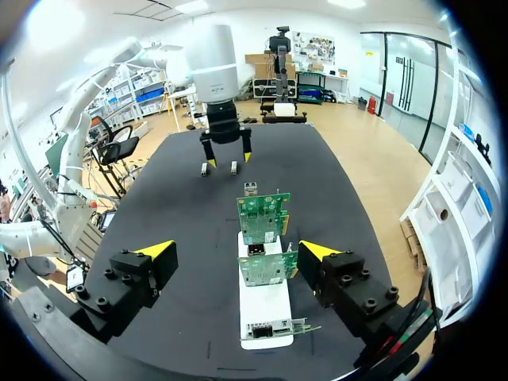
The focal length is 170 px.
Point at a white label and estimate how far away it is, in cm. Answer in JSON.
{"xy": [268, 236], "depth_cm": 25.6}
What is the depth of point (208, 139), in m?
0.414
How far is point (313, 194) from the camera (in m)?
0.379
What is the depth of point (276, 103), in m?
2.106
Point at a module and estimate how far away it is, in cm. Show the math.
Pixel: (263, 218)
Edge pixels: (240, 221), (288, 217)
Span in the image = sqrt((288 - 240)**2 + (221 - 217)**2) = 48 px
Real span ~ 6.7 cm
Depth = focal length * real span / span in the image = 170 * 6.7 / 48 = 23.7 cm
